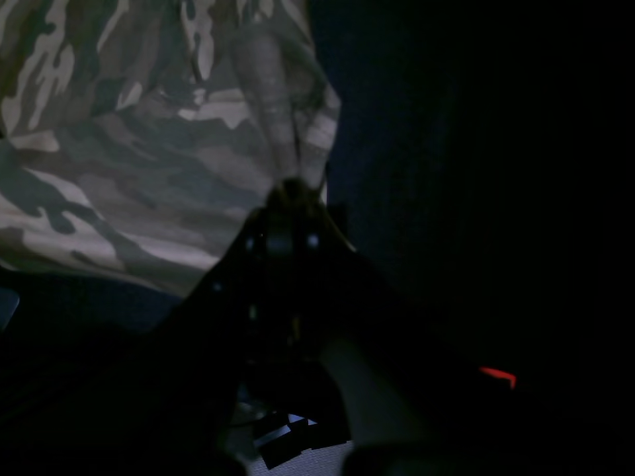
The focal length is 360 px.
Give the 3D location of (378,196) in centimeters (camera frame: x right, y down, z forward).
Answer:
(4.6, -3.2, 28.6)

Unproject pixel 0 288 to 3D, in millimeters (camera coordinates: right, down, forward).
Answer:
(-220, 35, 234)

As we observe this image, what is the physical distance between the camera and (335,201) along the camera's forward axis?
277 mm

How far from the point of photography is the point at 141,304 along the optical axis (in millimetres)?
230

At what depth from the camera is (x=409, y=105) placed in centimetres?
29.8

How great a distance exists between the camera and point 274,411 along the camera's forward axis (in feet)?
0.831

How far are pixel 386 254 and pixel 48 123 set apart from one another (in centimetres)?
25.9

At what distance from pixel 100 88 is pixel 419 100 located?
242mm

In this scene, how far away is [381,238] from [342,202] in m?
0.040

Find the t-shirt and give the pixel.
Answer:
(94, 165)

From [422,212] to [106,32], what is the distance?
27.1 cm

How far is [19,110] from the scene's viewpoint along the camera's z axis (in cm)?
23.7

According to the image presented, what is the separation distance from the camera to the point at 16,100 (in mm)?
238

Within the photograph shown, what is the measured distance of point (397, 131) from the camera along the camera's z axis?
294 mm

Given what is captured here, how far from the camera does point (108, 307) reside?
0.229 meters
